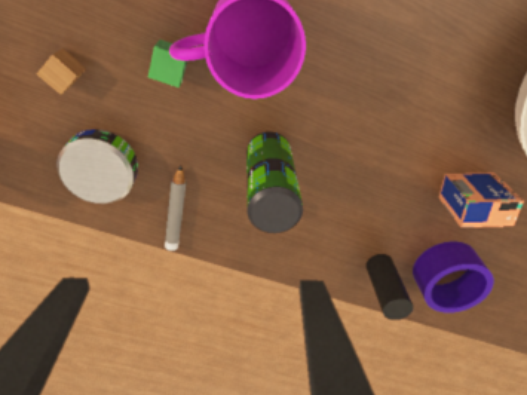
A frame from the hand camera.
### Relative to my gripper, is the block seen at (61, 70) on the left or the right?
Left.

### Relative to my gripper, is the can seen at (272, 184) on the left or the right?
Right.

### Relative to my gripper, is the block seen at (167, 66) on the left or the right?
Left.

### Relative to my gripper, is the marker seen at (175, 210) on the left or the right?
Left.

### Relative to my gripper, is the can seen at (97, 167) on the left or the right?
Left.

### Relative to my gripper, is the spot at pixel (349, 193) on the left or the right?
Right.

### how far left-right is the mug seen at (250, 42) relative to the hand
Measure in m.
Right: 0.007 metres.

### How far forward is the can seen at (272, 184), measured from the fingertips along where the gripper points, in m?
0.244 metres.

